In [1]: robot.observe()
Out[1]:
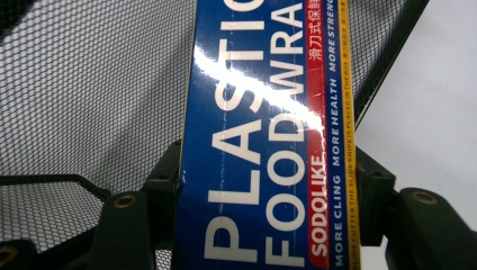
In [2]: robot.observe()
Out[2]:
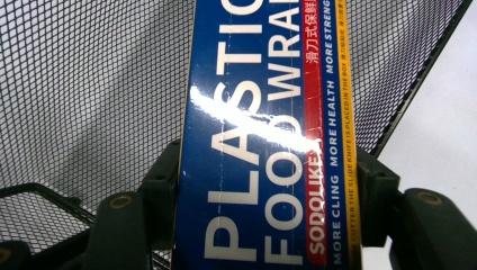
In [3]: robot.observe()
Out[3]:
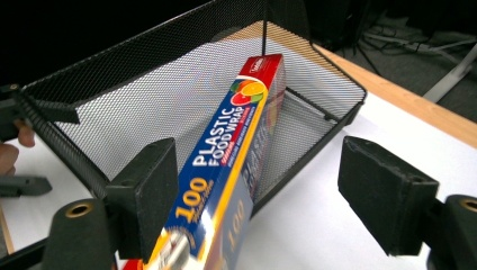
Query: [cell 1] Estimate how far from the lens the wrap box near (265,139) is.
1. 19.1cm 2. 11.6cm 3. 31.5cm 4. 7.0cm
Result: 4
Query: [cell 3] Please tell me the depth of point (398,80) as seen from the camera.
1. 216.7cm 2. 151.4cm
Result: 2
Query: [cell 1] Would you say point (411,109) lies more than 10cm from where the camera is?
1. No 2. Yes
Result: 2
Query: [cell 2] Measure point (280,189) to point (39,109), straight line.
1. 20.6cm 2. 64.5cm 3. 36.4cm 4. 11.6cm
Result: 1
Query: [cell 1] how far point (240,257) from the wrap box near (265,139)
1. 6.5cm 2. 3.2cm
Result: 2
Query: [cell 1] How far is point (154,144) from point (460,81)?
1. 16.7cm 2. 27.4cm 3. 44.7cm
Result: 2
